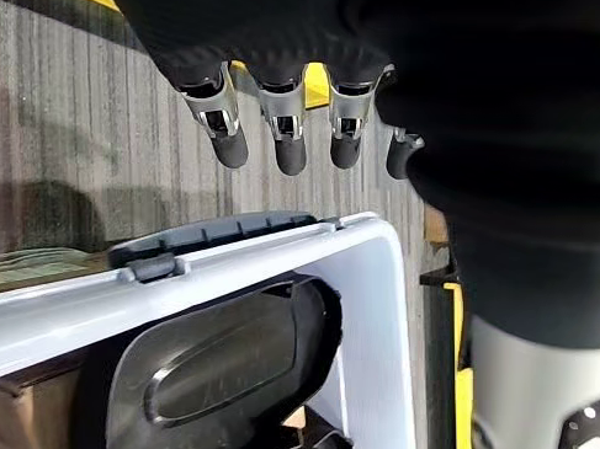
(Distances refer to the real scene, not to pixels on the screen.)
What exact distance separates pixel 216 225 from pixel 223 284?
2.40 inches

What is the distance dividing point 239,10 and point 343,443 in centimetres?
43.4

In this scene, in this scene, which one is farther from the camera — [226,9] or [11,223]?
[11,223]

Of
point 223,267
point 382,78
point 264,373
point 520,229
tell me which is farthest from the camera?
point 264,373

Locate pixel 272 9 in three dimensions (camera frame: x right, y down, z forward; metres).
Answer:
(-0.005, -0.037, 0.070)

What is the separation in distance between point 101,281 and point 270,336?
0.189 m

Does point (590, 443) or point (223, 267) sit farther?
point (223, 267)

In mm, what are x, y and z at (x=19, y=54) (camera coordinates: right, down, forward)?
(-374, -226, 538)

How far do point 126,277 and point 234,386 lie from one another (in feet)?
0.538

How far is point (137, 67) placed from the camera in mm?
668

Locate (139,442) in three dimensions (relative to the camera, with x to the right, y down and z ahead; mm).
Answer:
(-98, 134, 233)

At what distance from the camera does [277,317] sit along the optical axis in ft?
1.117

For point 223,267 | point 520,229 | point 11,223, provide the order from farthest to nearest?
point 11,223 → point 223,267 → point 520,229

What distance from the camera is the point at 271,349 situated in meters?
0.335

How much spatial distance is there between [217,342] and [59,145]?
450 millimetres

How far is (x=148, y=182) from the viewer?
678 mm

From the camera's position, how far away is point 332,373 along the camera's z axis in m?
0.421

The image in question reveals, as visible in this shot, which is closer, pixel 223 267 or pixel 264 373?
pixel 223 267

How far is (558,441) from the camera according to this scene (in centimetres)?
6.1

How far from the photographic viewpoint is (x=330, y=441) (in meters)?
0.390

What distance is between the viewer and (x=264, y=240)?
25.8 centimetres

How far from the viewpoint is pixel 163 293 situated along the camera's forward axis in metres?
0.181

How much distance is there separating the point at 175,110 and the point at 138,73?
0.082m
